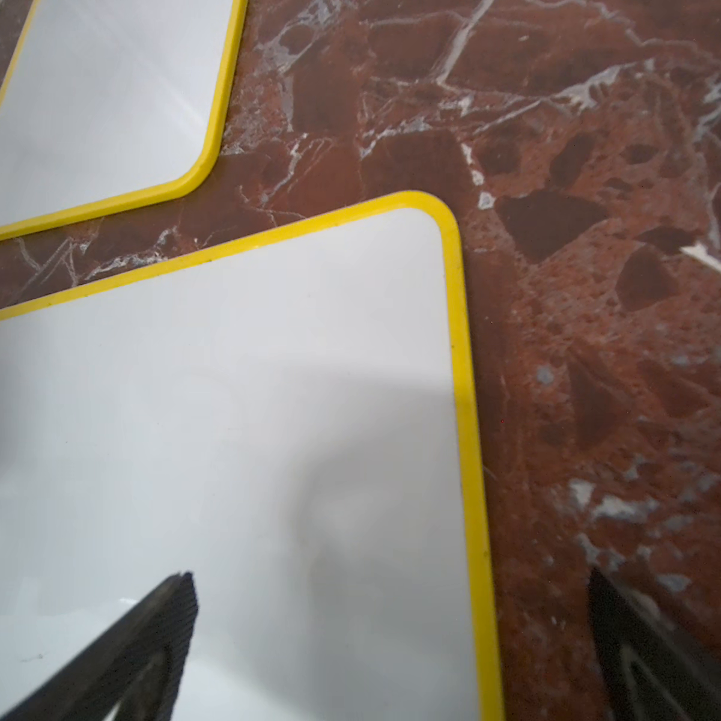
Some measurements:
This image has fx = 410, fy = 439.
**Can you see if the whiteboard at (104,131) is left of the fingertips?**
yep

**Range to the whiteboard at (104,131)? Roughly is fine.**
23 cm

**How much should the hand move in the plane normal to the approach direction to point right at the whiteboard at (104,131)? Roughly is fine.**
16 cm left, then 9 cm up

